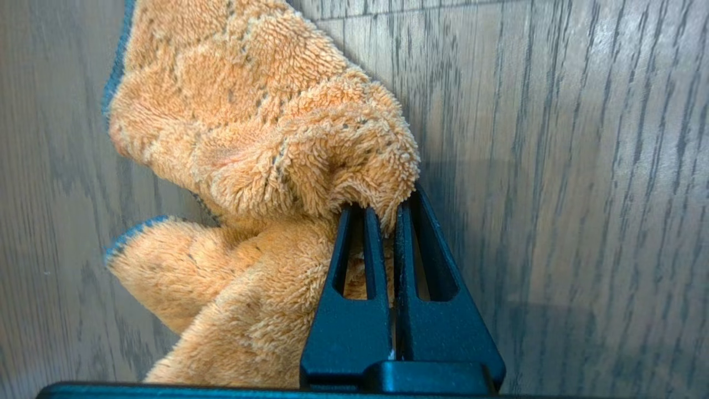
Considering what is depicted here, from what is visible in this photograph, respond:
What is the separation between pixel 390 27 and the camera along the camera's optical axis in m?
0.126

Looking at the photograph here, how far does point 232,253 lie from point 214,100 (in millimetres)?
59

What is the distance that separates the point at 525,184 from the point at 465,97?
0.126 ft

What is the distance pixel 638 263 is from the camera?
12.7 cm

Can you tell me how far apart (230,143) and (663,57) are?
5.53 inches

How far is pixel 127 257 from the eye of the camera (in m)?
0.150

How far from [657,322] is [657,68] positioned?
9.2cm

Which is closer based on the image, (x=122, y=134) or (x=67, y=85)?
(x=122, y=134)

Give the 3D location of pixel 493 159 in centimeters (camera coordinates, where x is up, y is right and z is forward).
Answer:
(1.6, 5.1, 13.0)

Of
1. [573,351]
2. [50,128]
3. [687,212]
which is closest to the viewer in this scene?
[687,212]

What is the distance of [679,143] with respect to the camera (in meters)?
0.109

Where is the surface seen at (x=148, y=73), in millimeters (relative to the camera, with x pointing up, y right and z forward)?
(51, -81, 140)

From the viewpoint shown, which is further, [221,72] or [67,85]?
[67,85]

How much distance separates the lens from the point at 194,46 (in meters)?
0.134

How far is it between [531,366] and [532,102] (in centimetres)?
11.4

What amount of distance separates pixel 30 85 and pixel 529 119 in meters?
0.250

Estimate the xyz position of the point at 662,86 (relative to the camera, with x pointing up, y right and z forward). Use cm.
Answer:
(3.5, 9.2, 10.6)

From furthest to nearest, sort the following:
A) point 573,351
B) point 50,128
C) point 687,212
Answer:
point 50,128 → point 573,351 → point 687,212

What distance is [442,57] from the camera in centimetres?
12.4

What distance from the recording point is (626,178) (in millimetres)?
118

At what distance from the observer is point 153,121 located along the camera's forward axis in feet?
0.464

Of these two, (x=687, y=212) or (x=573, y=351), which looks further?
(x=573, y=351)

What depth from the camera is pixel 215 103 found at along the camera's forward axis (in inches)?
5.39
